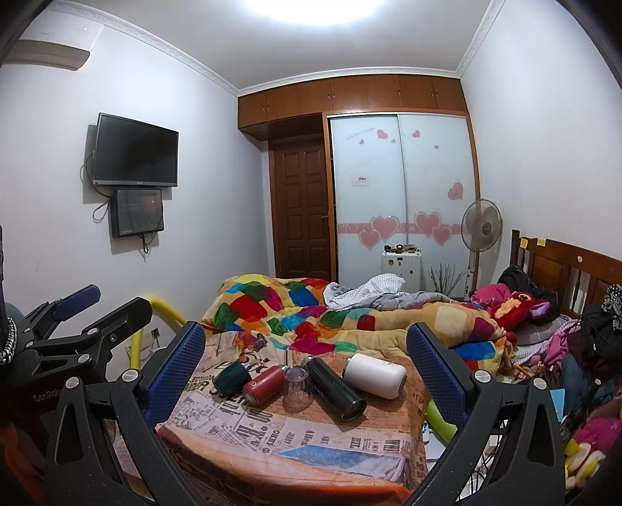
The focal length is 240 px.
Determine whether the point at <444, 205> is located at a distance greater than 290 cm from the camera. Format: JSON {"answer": false}
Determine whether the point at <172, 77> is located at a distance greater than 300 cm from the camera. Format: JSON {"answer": false}
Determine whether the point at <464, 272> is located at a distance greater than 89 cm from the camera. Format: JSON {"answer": true}
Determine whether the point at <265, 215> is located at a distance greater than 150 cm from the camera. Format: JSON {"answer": true}
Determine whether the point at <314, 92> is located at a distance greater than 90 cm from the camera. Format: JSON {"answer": true}
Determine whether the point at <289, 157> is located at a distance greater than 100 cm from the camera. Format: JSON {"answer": true}
